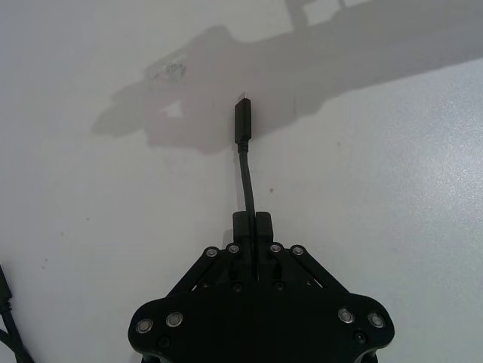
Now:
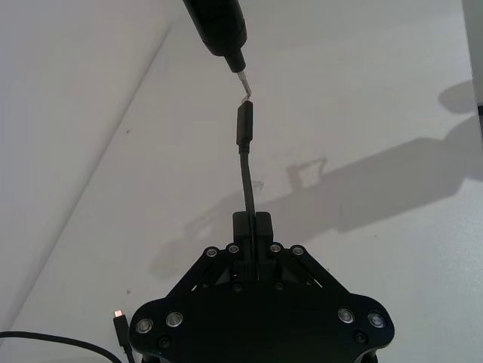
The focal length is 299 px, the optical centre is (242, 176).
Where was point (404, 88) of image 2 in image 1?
out of view
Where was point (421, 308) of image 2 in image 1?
[391, 239]
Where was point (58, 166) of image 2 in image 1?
out of view
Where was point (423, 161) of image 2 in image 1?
[411, 46]
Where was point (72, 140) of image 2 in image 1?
out of view
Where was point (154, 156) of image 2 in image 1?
[25, 24]
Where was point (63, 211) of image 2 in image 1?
out of view
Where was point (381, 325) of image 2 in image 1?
on the gripper
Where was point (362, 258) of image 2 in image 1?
[322, 175]
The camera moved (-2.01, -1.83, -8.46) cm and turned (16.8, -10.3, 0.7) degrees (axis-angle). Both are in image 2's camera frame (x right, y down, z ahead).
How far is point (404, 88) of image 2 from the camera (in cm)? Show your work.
In image 1: out of view, so can't triangulate
Depth ~ 35.2 cm
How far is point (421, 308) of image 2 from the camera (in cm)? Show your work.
In image 1: (391, 239)
Lens distortion: small
Corrected for the turn = (391, 239) rotated by (-16.8, 10.3, -0.7) degrees = (493, 353)
Shift in x = 493 - 421 = 72 px
Pixels from centre = 493 - 242 = 251 px
Depth = (focal length * move right - pixels from centre * move ahead) / shift = (299 * (-2.01) - 251 * (-8.46)) / 72 = (-600.99 - (-2123.46)) / 72 = 1522.47 / 72 = 21.1 cm
